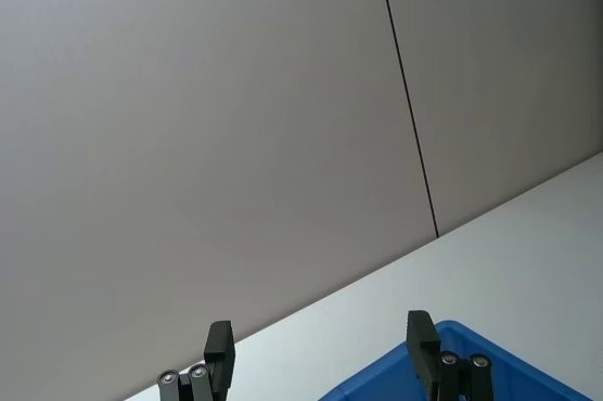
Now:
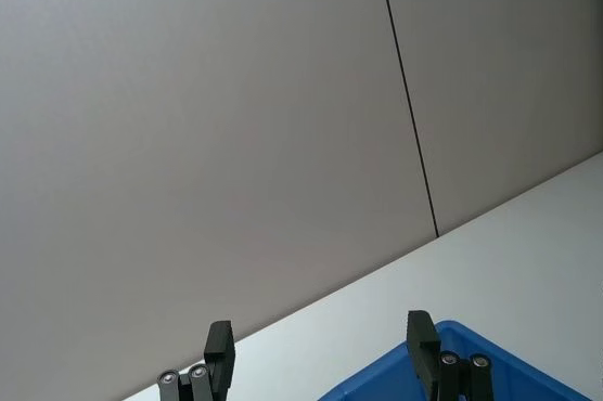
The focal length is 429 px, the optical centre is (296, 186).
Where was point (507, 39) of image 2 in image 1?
[506, 39]
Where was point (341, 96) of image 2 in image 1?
[340, 97]
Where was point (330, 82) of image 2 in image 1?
[329, 83]
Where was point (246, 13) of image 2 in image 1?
[246, 13]
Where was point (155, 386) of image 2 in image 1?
[155, 386]
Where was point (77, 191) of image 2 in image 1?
[77, 191]
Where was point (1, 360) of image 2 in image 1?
[1, 360]
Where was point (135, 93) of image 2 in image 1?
[134, 94]
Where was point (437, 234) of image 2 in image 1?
[437, 234]
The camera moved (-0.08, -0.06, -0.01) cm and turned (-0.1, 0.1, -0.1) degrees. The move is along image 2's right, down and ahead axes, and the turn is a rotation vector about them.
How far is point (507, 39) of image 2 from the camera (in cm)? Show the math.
Match in image 1: (506, 39)
Lens distortion: small
Corrected for the turn = (506, 39) rotated by (0.1, -0.1, 0.1) degrees = (505, 39)
Disparity in x = 505 - 507 = -2 px, too small to triangulate
Depth by eye ~ 67.2 cm
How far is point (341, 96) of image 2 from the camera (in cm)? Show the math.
Match in image 1: (340, 97)
Lens distortion: small
Corrected for the turn = (340, 97) rotated by (0.1, -0.1, 0.1) degrees = (339, 96)
Disparity in x = 339 - 341 = -2 px, too small to triangulate
Depth by eye ~ 58.5 cm
